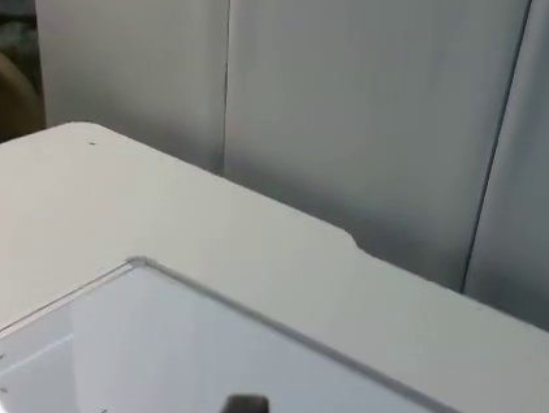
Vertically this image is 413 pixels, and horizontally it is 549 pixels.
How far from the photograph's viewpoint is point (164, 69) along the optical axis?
115.6cm

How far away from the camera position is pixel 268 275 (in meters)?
0.875

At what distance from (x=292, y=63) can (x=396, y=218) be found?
0.767ft

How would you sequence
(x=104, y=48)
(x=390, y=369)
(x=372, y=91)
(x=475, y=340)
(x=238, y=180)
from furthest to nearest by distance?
(x=104, y=48)
(x=238, y=180)
(x=372, y=91)
(x=475, y=340)
(x=390, y=369)

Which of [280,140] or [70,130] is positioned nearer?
[280,140]

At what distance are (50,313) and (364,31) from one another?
0.464 meters

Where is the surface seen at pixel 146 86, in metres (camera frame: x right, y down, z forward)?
(-0.190, -0.177, 1.196)

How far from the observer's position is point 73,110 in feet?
4.371

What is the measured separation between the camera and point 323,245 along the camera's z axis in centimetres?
94.4

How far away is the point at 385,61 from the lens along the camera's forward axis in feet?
3.003

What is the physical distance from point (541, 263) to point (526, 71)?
215 millimetres

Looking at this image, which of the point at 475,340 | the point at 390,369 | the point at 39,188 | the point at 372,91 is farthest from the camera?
the point at 39,188

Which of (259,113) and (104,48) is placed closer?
(259,113)

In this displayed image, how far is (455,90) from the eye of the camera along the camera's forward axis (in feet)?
2.853

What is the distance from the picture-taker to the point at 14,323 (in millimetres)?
762

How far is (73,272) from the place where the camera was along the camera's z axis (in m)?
0.849

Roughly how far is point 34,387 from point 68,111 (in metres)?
0.744

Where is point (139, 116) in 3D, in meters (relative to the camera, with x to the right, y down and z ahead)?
(-0.206, -0.137, 1.231)

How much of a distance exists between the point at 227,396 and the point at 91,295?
202mm

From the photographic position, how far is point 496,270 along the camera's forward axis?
3.002 feet

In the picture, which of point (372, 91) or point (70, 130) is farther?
point (70, 130)

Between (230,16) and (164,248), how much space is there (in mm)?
328

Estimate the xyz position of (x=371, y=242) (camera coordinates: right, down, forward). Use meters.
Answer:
(0.126, 0.047, 1.021)
